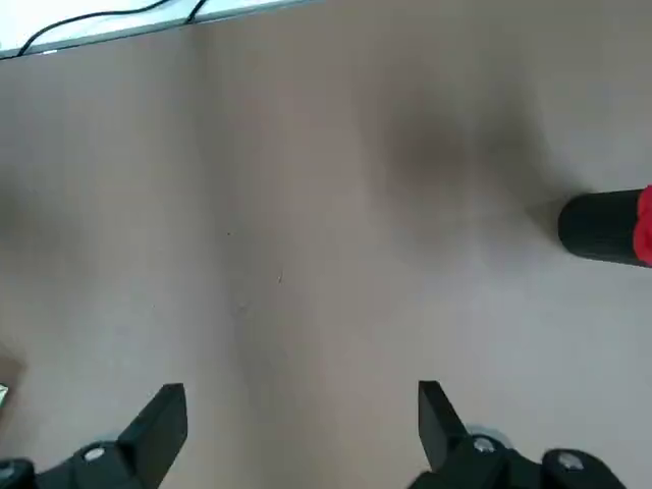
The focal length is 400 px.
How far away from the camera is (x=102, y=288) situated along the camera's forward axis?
0.58 meters

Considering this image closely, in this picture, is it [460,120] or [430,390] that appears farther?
[460,120]

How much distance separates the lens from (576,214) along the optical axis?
531 mm

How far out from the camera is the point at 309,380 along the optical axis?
1.934 feet

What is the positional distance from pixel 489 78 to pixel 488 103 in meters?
0.04

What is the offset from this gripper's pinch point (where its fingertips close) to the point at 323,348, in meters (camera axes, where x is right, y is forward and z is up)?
(0.003, 0.431, -0.098)

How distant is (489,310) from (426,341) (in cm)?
10.5

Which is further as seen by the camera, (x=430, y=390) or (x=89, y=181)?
(x=89, y=181)

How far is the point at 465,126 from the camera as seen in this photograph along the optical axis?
0.57m

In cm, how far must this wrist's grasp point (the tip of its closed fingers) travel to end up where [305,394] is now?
46.7

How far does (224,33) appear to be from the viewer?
21.87 inches

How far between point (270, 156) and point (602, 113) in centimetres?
48.5

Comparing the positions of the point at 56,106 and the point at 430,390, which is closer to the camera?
the point at 430,390

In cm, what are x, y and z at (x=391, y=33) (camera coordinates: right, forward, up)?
(9.1, 55.7, 30.3)

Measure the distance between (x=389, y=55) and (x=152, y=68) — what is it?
0.34 m

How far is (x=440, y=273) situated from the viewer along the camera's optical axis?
1.905ft

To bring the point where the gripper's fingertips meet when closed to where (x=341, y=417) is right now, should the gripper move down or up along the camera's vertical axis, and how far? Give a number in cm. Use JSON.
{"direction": "down", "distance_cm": 20.3}

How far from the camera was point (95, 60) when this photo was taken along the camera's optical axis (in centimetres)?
55.7

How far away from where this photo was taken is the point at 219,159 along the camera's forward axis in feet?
1.86

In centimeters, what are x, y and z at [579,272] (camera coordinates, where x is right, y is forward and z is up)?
(37.4, 58.2, -3.9)

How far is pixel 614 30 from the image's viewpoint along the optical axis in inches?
21.99

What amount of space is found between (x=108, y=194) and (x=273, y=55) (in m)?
0.31

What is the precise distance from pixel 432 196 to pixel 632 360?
0.39 m

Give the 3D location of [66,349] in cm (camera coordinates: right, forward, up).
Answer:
(-38.8, 58.3, -15.5)

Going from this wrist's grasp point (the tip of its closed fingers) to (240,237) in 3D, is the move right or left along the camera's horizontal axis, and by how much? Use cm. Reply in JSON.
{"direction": "left", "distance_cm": 11.7}
